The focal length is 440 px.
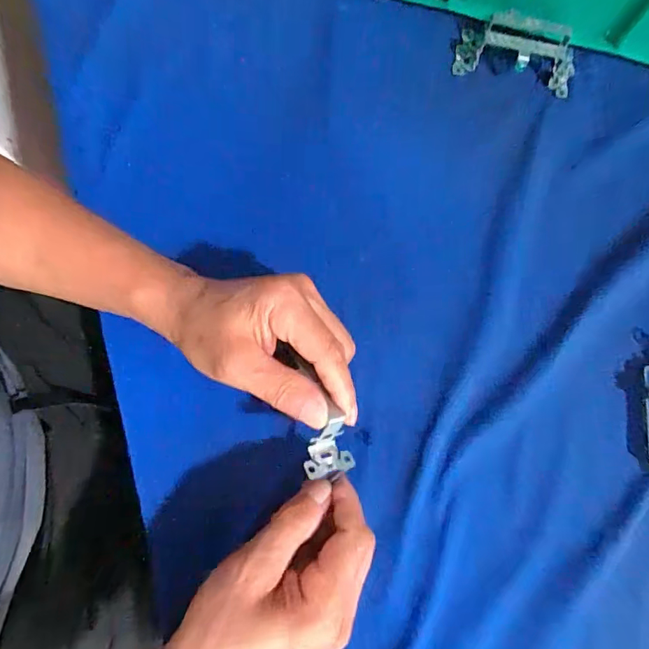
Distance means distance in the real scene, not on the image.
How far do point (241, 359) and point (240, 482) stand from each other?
0.370ft

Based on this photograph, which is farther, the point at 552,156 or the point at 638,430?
the point at 552,156

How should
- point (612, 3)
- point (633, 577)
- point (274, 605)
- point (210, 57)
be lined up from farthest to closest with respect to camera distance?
point (210, 57), point (612, 3), point (633, 577), point (274, 605)

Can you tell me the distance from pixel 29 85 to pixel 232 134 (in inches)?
14.25

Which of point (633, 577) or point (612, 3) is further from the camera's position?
point (612, 3)

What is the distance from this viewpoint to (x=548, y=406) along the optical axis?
320 mm

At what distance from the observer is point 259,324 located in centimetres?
25.5

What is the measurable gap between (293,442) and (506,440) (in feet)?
0.499

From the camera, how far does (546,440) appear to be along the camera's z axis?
1.042 ft

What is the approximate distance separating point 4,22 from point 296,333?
2.650 ft

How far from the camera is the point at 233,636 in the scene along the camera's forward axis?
0.744 feet

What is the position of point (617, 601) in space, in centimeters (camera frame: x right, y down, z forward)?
(19.5, 18.4, 29.3)

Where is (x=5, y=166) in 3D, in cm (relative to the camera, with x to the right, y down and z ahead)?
(-20.8, -10.3, 29.3)

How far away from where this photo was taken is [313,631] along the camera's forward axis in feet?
0.739

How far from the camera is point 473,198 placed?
42.2 cm

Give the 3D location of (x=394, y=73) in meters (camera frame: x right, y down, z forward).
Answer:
(0.071, -0.253, 0.439)

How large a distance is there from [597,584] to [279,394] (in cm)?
25.2

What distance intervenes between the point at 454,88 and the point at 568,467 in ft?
1.122

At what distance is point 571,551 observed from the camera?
0.990 ft

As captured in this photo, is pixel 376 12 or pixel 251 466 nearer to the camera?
pixel 251 466

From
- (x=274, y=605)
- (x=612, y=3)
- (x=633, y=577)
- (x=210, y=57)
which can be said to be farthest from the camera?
(x=210, y=57)

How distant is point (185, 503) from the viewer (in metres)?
0.315

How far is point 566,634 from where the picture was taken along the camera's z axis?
0.932 ft
